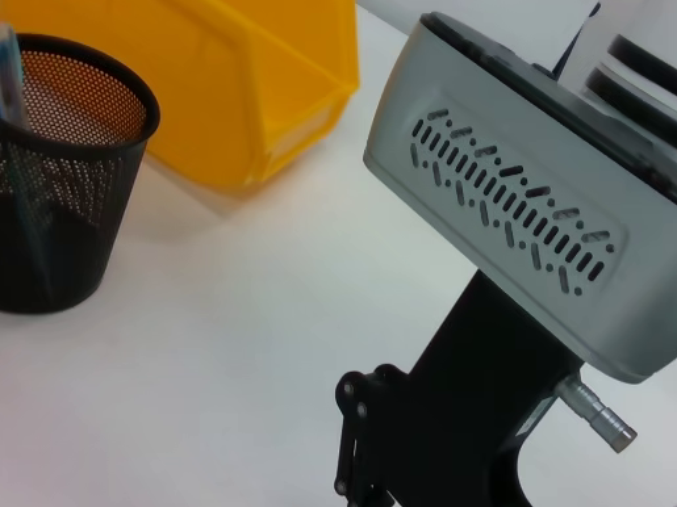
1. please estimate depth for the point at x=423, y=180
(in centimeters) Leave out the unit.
16.2
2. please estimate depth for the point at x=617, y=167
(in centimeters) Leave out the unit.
13.1
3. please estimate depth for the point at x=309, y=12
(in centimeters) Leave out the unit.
54.7
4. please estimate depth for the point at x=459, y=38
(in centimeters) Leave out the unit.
15.2
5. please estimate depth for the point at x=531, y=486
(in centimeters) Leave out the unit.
42.6
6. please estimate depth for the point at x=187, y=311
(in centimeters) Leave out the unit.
41.6
